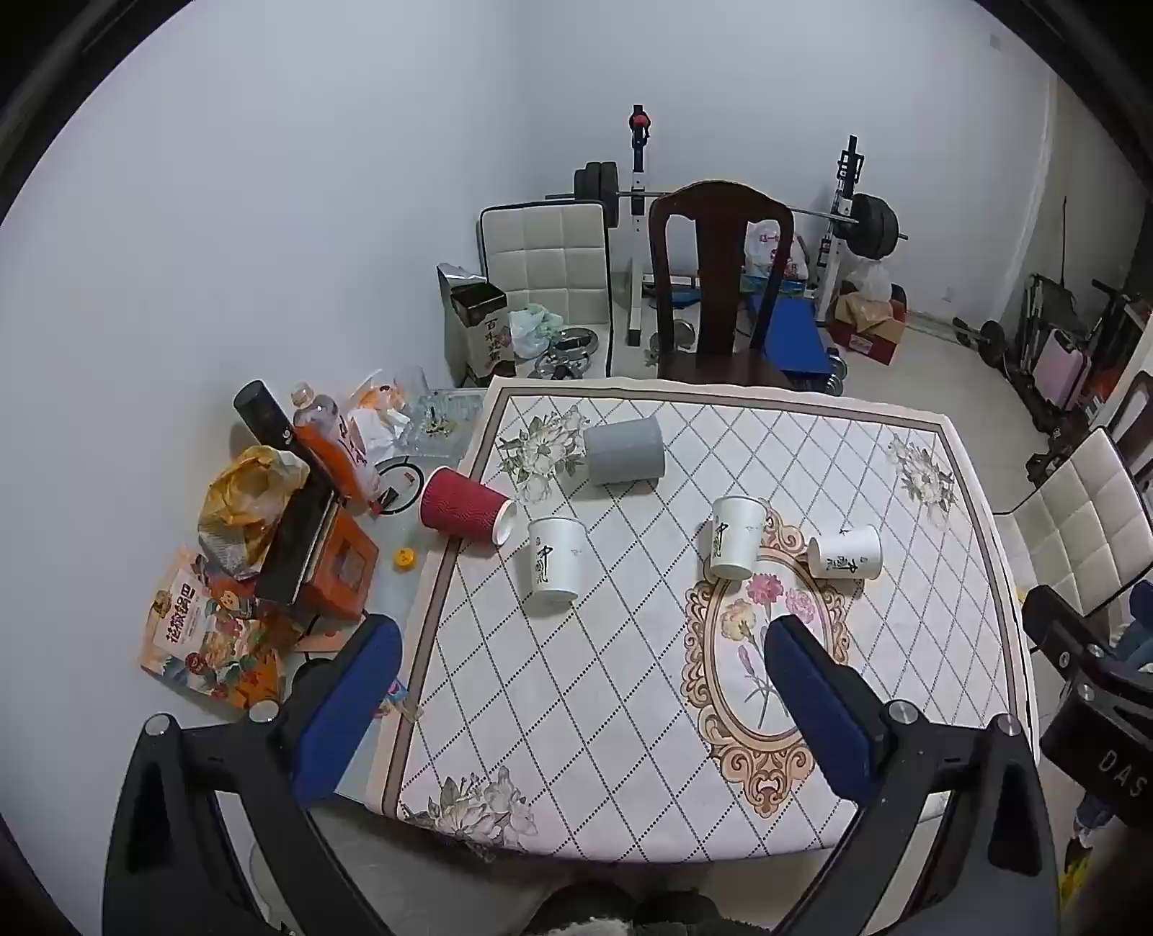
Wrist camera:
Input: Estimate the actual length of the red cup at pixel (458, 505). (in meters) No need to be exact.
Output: The longest side of the red cup at pixel (458, 505) is approximately 0.12 meters.
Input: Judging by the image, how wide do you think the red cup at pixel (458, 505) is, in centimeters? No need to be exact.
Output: The width of the red cup at pixel (458, 505) is 7 centimeters.
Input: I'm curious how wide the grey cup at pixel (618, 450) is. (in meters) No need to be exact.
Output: Edge to edge, the grey cup at pixel (618, 450) spans 0.10 meters.
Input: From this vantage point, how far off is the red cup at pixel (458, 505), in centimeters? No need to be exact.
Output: The camera sees the red cup at pixel (458, 505) at a depth of 51 centimeters.
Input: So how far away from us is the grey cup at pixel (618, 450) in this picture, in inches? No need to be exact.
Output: The range from the camera to the grey cup at pixel (618, 450) is 21 inches.
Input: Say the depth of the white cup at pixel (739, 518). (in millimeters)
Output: From where the picture was taken, the white cup at pixel (739, 518) is about 473 millimeters away.
